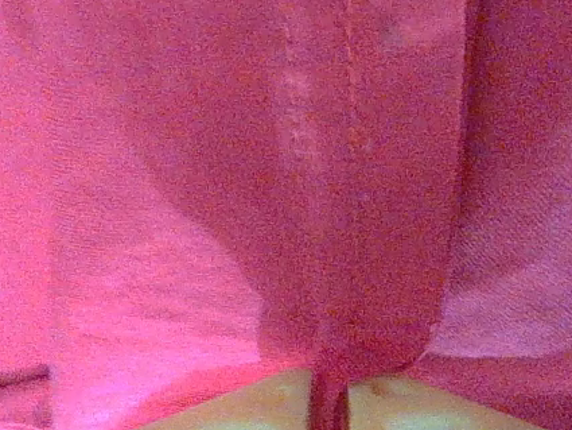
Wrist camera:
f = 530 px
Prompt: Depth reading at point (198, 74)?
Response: I'd estimate 71 mm.

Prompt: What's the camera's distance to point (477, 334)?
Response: Close to 84 mm.

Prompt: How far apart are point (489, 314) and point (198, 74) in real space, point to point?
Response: The distance is about 56 mm.

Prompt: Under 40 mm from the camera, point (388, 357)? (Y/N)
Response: N

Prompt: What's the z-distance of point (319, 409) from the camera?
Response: 93 mm from the camera.

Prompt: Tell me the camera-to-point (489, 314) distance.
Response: Depth: 81 mm.

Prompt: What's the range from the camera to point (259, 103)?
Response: The camera is 71 mm from point (259, 103).

